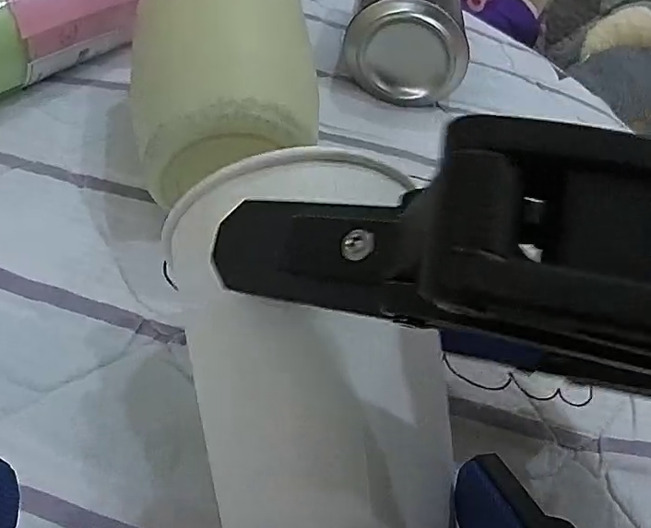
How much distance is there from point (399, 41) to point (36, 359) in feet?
0.71

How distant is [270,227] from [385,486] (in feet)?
0.18

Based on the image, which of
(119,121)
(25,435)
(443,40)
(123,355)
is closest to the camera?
(25,435)

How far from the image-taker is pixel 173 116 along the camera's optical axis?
17.2 centimetres

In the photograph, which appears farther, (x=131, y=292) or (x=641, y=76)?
(x=641, y=76)

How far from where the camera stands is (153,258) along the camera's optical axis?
0.19 metres

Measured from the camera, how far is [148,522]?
0.430 feet

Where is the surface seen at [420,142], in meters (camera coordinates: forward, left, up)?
(0.271, -0.047, 0.059)

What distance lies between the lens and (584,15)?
0.83 meters

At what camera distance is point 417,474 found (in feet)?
0.36

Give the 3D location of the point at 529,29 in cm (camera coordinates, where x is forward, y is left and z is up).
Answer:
(88.2, -36.3, 40.3)

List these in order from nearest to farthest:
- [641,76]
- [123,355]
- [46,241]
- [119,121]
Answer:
[123,355], [46,241], [119,121], [641,76]

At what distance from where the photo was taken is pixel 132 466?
0.14m

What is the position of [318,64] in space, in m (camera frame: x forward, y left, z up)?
(0.304, 0.001, 0.111)

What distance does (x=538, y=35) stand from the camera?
897mm

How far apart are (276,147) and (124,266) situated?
6.6 cm

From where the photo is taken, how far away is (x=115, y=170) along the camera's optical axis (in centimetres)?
21.8

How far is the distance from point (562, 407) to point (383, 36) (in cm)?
18.8

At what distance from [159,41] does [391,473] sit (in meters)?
0.17

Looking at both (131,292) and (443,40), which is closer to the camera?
(131,292)

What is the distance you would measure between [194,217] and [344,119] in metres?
0.17

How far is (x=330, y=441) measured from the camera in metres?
0.10

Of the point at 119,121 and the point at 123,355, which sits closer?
the point at 123,355
